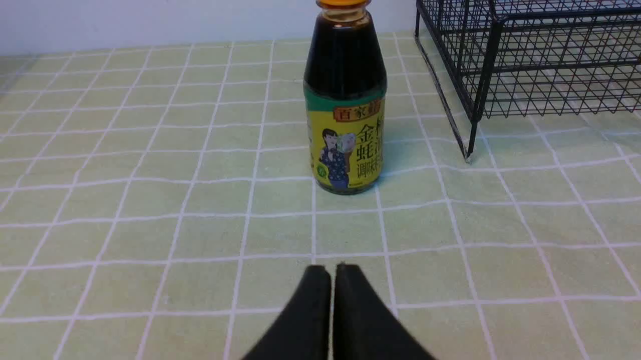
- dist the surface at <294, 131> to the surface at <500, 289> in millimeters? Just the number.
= 220
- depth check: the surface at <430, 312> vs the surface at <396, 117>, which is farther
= surface at <396, 117>
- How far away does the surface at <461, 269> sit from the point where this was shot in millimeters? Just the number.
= 286
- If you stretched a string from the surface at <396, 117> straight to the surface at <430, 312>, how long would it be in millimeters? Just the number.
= 205
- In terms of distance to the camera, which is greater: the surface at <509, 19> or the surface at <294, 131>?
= surface at <294, 131>
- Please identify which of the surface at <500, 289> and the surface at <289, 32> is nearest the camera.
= surface at <500, 289>
